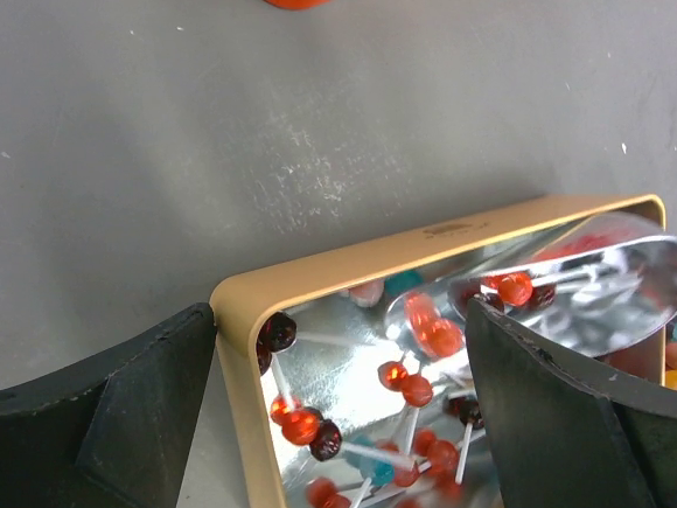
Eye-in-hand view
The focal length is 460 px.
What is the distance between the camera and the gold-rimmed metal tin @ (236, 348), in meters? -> Around 0.136 meters
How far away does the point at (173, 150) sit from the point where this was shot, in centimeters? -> Around 15.1 centimeters
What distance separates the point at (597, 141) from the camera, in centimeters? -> Around 24.9 centimeters
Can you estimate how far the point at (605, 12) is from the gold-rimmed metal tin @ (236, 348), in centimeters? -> Around 25.4 centimeters
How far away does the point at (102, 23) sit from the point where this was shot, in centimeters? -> Around 13.7 centimeters
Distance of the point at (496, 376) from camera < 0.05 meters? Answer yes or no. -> No
